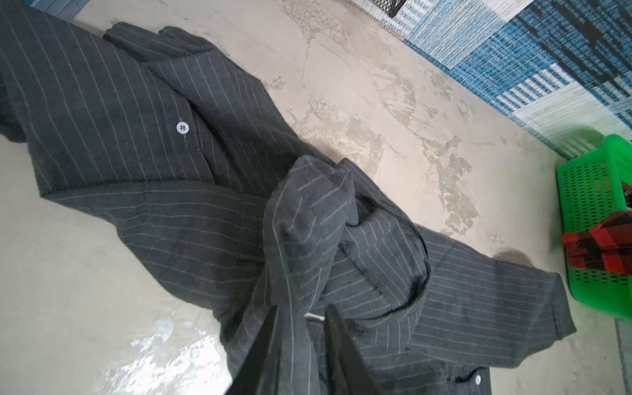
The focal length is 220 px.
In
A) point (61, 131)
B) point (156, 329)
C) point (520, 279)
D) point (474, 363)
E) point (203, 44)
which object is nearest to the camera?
point (61, 131)

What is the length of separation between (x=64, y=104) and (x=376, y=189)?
32.4 centimetres

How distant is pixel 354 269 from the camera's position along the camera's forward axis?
0.768ft

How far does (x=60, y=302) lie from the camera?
0.197m

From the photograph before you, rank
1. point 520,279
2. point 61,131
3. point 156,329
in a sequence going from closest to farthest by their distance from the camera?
point 61,131, point 156,329, point 520,279

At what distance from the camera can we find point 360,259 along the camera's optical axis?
0.236 m

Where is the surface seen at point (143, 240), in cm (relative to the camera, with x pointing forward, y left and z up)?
(19.8, 14.4, -4.1)

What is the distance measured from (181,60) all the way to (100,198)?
0.489ft

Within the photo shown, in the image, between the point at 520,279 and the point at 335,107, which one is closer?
the point at 335,107

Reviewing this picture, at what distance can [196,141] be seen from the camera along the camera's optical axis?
23.8 centimetres

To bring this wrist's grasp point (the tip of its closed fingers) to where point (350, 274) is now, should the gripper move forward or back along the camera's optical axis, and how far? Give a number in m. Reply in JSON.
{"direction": "forward", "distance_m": 0.135}

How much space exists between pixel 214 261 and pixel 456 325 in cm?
35.0

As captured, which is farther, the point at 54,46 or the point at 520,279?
the point at 520,279

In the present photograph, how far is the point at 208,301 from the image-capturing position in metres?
0.199

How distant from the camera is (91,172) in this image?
193 mm

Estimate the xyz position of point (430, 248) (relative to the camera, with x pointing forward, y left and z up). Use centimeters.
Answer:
(33.7, -19.4, -8.3)

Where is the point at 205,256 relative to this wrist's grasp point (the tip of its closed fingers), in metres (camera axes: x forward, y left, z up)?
(0.108, 0.089, -0.005)

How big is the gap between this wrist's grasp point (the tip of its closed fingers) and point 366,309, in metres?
0.164

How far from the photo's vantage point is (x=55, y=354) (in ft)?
0.619

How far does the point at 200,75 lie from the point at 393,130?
1.004 ft

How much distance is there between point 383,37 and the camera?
17.12 inches

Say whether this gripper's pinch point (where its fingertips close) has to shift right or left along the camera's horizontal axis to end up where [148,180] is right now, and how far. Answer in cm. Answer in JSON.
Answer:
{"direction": "left", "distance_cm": 14.2}

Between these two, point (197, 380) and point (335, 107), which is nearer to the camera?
point (197, 380)

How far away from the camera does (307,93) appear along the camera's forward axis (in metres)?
0.340

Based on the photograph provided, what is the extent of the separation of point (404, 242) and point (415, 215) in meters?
0.114

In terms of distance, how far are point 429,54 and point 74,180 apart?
624 mm

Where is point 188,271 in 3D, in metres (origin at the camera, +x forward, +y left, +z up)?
(0.198, 0.103, -0.067)
